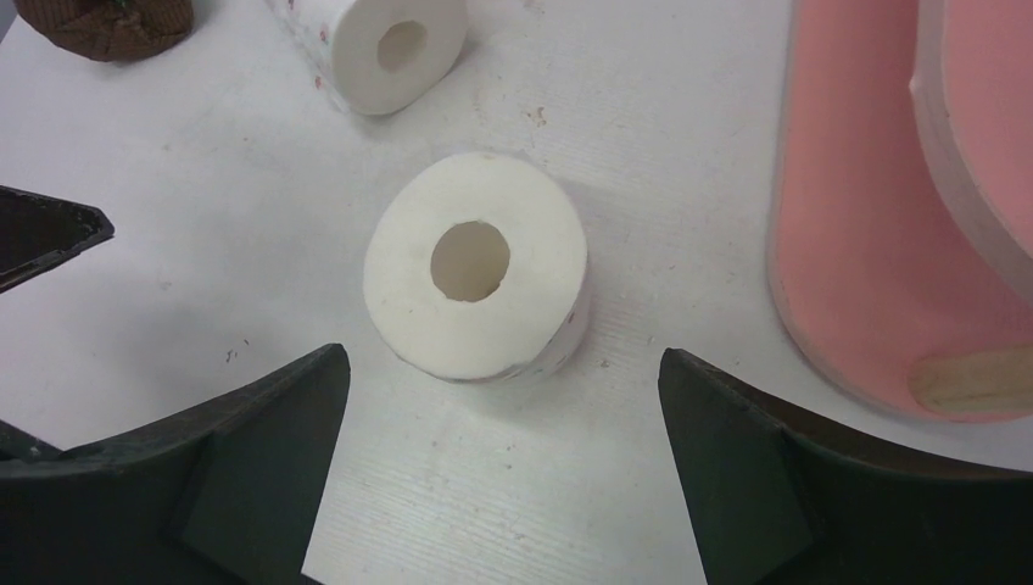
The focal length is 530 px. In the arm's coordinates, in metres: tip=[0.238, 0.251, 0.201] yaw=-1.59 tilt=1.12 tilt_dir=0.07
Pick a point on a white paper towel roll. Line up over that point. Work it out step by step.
White paper towel roll: at (475, 283)
Spot straight below the gripper: (557, 392)
Error right in the image ≈ -0.033 m
Error up in the image ≈ 0.049 m
Image right, in the arm's axes = (cos(yaw), sin(yaw)) = (cos(-1.59), sin(-1.59)) = (-0.019, -1.000)
Image up, in the arm's axes = (-sin(yaw), cos(yaw)) = (1.000, -0.019)
Move = error right × image right + error up × image up = -0.033 × (-0.019, -1.000) + 0.049 × (1.000, -0.019) = (0.050, 0.032) m
Goal = tip + move = (0.238, 0.251) + (0.050, 0.032) = (0.288, 0.283) m
Length of the move = √(0.050² + 0.032²) = 0.059 m
Lined up already (within 0.02 m)? 0.059 ≥ 0.02, so no
